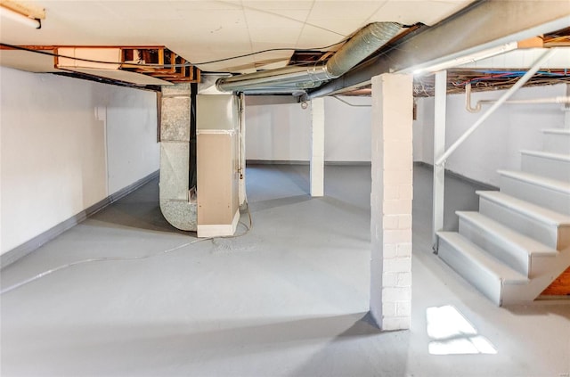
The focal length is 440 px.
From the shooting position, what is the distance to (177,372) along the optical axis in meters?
2.23

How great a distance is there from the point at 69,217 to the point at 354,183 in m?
5.06

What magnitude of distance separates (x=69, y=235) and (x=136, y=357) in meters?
2.93

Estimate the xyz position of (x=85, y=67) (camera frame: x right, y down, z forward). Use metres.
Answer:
(-1.40, -0.85, 3.08)

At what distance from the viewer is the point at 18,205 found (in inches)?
157

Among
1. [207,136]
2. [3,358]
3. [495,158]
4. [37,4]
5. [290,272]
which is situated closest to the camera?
[37,4]

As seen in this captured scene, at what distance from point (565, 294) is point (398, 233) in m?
1.44

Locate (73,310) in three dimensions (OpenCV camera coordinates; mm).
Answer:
(-1421, 820, 2949)

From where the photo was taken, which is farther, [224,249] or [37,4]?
[224,249]

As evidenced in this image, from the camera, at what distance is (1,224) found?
3723mm

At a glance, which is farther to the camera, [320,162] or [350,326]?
[320,162]

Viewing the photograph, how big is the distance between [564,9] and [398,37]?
1.24 metres

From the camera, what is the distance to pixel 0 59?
132 inches

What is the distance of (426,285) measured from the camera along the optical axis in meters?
3.37

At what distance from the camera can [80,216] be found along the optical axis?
5.40m

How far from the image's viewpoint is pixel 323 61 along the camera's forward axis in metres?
3.06

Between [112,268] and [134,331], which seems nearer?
[134,331]

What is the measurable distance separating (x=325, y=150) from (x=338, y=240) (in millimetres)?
6591

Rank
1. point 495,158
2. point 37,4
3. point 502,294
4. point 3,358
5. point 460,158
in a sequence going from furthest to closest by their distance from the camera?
point 460,158
point 495,158
point 502,294
point 3,358
point 37,4

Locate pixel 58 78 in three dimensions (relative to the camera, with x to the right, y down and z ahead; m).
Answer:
(-2.45, -1.18, 4.74)

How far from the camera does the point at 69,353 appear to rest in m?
2.40

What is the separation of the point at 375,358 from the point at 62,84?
4.37 metres

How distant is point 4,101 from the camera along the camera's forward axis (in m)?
3.76
